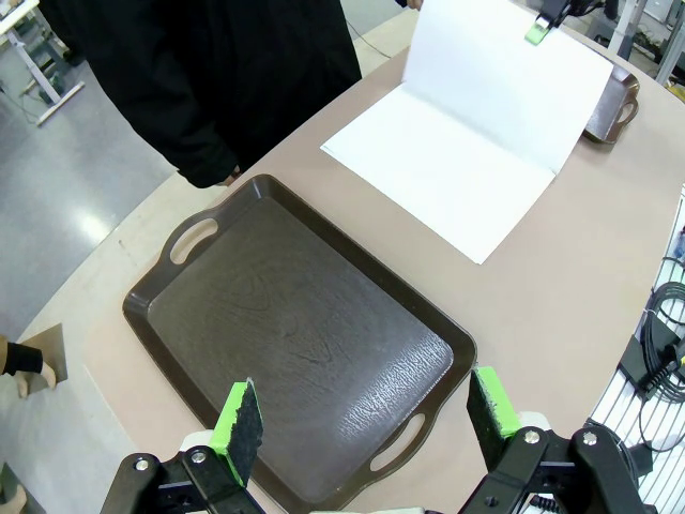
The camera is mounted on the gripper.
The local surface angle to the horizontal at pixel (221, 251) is 1°.
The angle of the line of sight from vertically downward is 25°.
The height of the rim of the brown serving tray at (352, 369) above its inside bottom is 19 millimeters.
